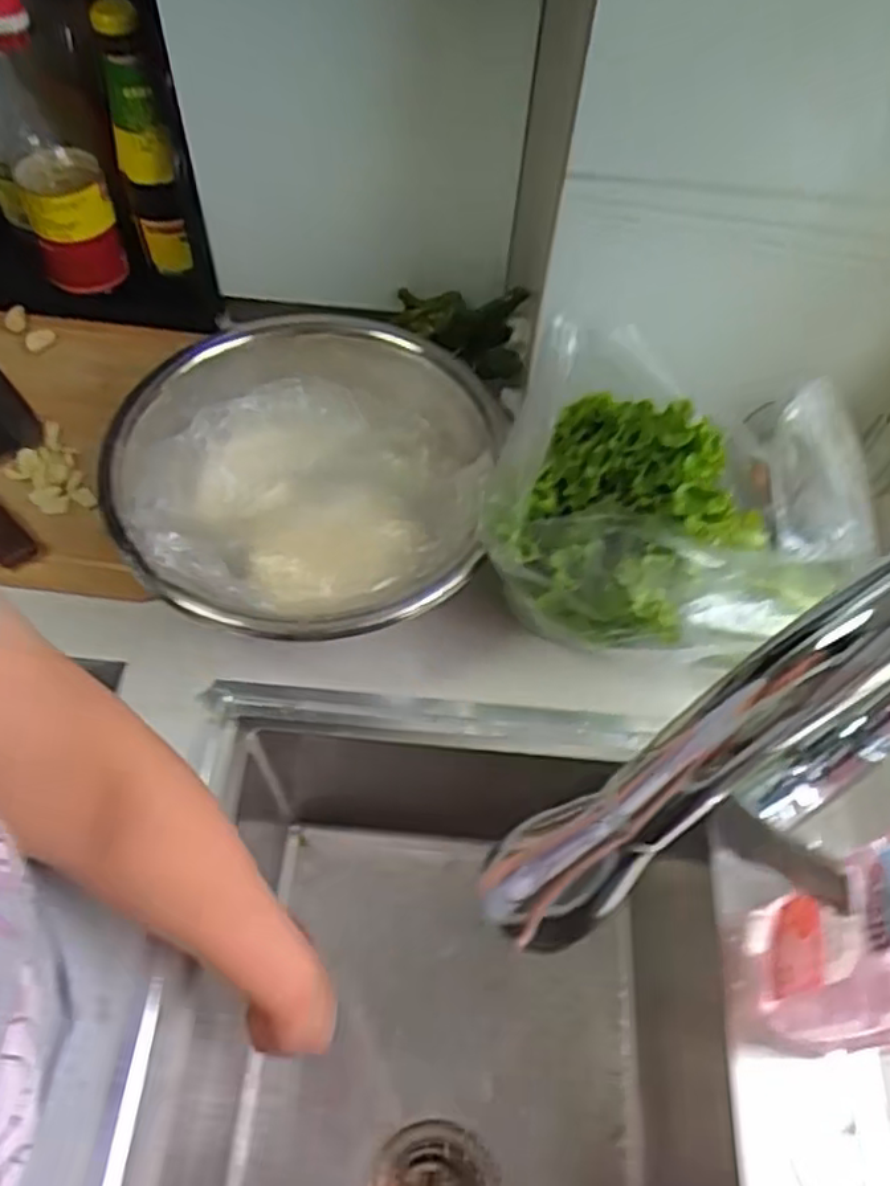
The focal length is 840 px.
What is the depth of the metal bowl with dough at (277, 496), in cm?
68.9
